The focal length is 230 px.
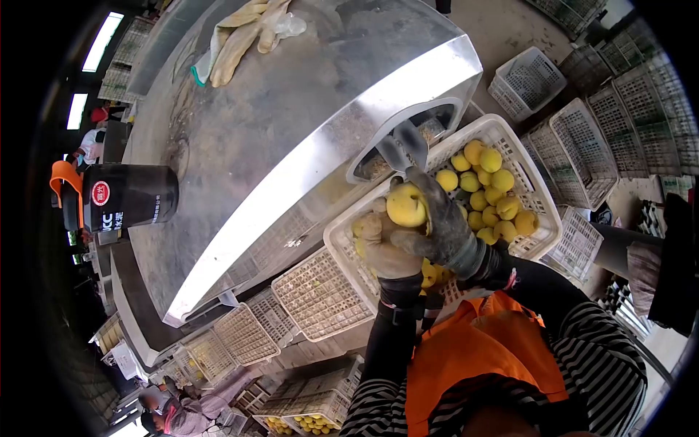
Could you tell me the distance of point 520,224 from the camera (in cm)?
56.8

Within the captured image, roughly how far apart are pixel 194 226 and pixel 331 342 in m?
1.527

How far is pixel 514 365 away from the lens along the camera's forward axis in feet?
0.535

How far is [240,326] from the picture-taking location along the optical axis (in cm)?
100.7

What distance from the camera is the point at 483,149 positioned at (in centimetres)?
54.0

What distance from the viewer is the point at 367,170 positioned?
0.428m

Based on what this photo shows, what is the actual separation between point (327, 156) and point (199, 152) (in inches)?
8.32

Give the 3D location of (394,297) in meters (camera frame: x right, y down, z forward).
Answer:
(0.038, 0.112, 0.337)

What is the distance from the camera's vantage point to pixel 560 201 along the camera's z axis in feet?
3.439

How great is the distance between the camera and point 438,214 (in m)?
0.278

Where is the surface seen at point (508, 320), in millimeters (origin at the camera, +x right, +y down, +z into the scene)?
(223, 153, 287)

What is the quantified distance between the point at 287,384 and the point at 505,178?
2.310m

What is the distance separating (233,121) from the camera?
0.228 m

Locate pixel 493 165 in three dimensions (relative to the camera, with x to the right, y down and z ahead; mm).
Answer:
(330, -161, 522)

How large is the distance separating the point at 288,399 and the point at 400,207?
1.970m

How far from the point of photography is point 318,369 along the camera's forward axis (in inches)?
74.71

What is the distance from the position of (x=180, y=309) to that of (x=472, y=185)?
0.854 metres
